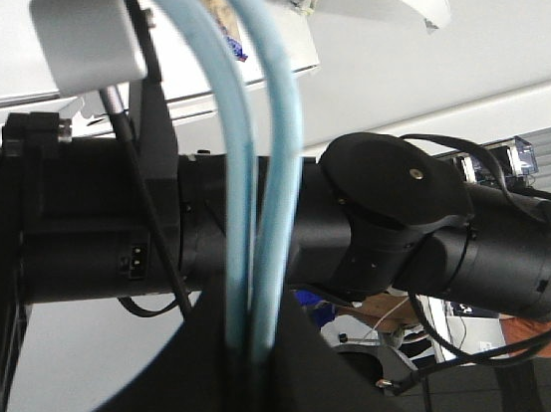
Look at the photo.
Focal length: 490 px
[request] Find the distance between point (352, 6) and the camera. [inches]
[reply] 47.6 inches.
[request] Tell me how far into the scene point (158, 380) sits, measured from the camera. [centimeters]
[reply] 7.3 centimeters.
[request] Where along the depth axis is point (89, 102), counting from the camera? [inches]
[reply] 18.0 inches.
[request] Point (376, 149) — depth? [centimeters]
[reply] 21.8 centimeters.
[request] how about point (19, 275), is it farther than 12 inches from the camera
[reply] No.
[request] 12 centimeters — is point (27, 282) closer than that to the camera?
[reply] No.
